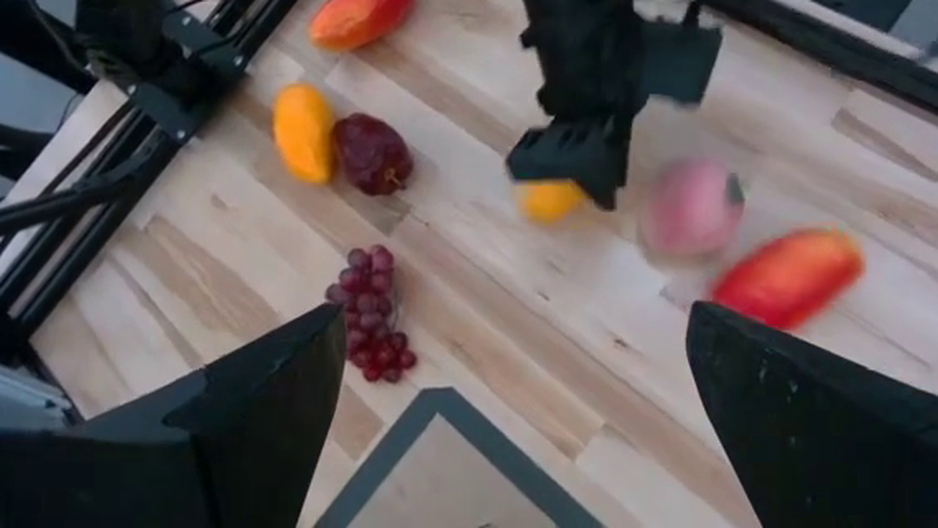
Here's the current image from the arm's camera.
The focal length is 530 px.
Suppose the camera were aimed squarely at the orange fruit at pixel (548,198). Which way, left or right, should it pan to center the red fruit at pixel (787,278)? Right.
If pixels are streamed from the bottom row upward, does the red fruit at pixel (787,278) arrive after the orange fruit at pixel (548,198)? No.
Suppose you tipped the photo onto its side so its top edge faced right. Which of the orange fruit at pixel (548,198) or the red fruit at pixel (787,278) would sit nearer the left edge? The red fruit.
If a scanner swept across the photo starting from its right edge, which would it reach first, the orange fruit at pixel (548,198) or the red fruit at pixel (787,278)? The red fruit.
